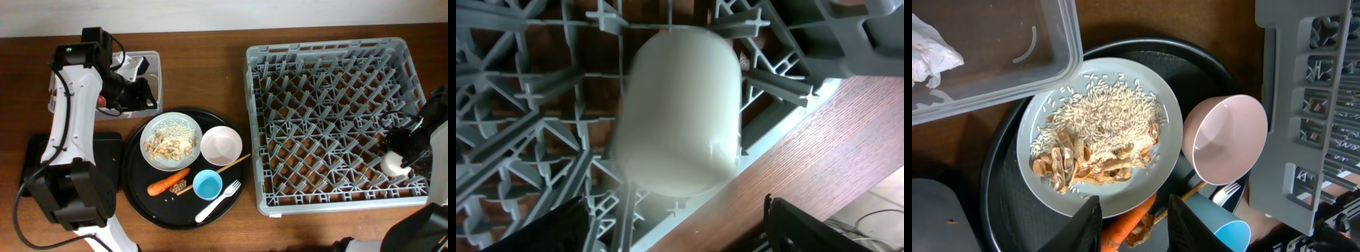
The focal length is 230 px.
**How far away along the pointing direction is the carrot at [1132, 223] from the gripper fingertips?**
0.137 m

**what sideways move puts the gripper in line with the carrot at [1132, 223]?**
0.004 m left

**In the gripper's frame of reference, is the carrot at [1132, 223] up or down from the jaws' axis, and how much?**
0.169 m down

